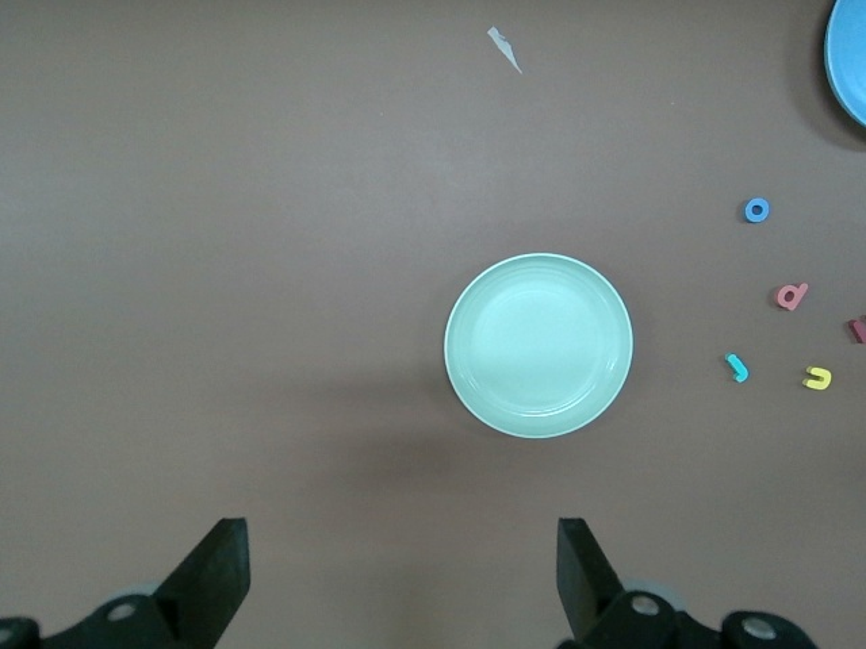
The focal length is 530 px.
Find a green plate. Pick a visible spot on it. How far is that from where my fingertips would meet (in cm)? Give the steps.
Where the fingertips would meet: pixel (404, 528), depth ≈ 16.4 cm
Green plate: pixel (539, 344), depth ≈ 57.0 cm
Forward = object depth − fingertip depth = 57.0 − 16.4 = 40.6 cm
Right of the fingertips ≈ 12.1 cm
Down from the fingertips ≈ -4.7 cm
Straight-line distance = √(forward² + right² + down²) = √(40.6² + 12.1² + (-4.7)²) = 42.6 cm
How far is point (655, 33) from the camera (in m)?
0.529
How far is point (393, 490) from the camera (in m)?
0.599
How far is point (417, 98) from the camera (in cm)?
54.1
